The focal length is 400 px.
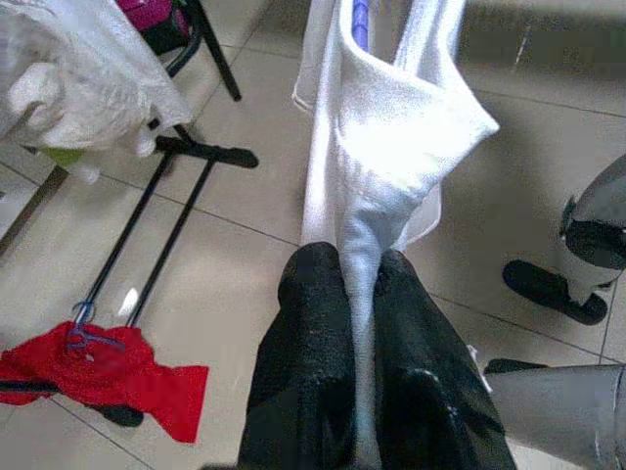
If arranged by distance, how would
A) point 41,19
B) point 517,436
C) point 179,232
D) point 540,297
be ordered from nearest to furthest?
1. point 517,436
2. point 41,19
3. point 540,297
4. point 179,232

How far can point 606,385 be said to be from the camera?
0.294 m

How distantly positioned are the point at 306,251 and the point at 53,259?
1107 millimetres

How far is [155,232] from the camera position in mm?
958

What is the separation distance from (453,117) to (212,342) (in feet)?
2.766

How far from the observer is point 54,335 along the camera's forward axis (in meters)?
0.832

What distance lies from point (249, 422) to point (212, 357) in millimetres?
818

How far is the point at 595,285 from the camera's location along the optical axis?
532mm

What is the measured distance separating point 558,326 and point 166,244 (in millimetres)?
840

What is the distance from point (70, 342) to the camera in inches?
32.32

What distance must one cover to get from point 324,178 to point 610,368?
0.330m

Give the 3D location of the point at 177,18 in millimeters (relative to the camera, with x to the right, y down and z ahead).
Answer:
(-412, -644, 1144)

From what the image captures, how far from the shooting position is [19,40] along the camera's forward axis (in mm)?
521

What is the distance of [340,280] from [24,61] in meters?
0.682

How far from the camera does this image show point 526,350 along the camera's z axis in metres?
0.728

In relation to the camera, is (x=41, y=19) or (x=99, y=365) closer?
(x=41, y=19)

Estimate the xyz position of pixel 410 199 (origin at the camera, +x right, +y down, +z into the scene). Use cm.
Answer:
(1.6, -0.7, 7.0)

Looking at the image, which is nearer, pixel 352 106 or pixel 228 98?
pixel 352 106

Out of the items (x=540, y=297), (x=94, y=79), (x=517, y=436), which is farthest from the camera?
(x=540, y=297)

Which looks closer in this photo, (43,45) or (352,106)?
(352,106)

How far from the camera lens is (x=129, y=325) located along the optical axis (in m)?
0.854

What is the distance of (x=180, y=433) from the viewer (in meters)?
0.772

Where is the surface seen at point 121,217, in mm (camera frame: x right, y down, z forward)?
(-495, -53, 991)
